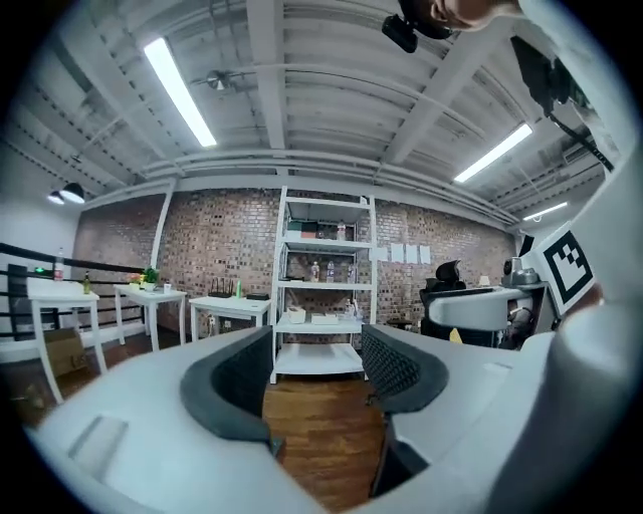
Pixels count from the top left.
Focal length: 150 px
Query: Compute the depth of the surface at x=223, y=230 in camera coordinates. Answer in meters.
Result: about 1.931 meters
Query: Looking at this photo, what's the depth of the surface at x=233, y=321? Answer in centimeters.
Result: about 177.8 centimeters
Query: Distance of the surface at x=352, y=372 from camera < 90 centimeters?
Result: no
